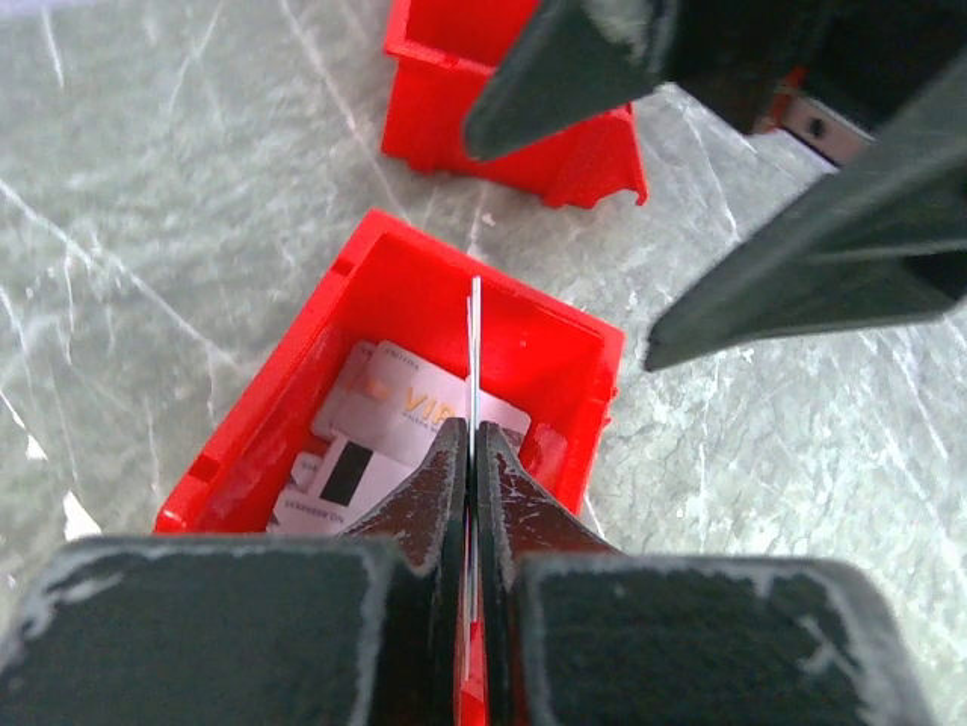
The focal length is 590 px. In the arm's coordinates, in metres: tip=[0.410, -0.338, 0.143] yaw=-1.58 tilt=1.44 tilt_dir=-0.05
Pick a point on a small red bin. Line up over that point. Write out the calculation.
Small red bin: pixel (562, 170)
Spot straight below the gripper: (401, 565)
Gap right in the picture ≈ 0.074 m
Gap up in the picture ≈ 0.233 m
Picture right, in the arm's axes = (cos(yaw), sin(yaw)) = (cos(-1.58), sin(-1.58)) = (-0.009, -1.000)
Picture up, in the arm's axes = (-sin(yaw), cos(yaw)) = (1.000, -0.009)
Move = gap right × picture right + gap up × picture up = 0.074 × (-0.009, -1.000) + 0.233 × (1.000, -0.009) = (0.232, -0.076) m
Goal = tip + move = (0.410, -0.338) + (0.232, -0.076) = (0.642, -0.414) m
Distance to move = √(0.232² + (-0.076)²) = 0.244 m
Lined up before moving (within 0.02 m)? 0.244 ≥ 0.02, so no
